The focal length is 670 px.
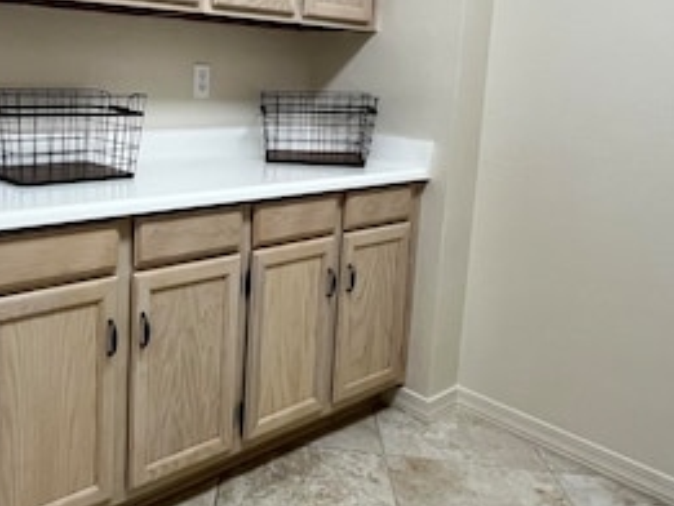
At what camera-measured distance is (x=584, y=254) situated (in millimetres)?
2346

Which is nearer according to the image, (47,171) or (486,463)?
(47,171)

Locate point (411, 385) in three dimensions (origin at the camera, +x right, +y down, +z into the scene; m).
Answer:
(0.23, 0.46, 2.62)

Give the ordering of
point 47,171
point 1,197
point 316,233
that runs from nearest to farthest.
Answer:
point 1,197, point 47,171, point 316,233

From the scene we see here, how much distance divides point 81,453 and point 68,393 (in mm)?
160

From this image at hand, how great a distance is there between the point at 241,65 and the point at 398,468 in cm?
144

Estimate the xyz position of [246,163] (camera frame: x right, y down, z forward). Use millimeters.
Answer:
(-330, -319, 2324)

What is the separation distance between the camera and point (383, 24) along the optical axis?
2.40 metres

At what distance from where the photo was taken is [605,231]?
2291 millimetres

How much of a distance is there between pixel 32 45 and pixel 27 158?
1.09 feet

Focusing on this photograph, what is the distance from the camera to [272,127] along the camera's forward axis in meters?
2.54

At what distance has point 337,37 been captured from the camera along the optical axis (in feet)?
8.36

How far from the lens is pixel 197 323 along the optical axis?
1.79 meters

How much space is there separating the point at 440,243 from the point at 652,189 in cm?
63

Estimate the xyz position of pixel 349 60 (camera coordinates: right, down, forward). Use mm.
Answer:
(32, -733, 2522)

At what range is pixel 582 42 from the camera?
2214 millimetres

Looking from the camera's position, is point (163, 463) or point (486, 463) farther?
point (486, 463)

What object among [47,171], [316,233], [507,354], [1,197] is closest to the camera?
[1,197]

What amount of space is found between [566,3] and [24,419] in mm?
1979

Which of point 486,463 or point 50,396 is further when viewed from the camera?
point 486,463

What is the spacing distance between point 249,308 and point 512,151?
3.56 feet

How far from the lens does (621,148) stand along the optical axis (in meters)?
2.21

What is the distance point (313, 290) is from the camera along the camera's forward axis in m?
2.11
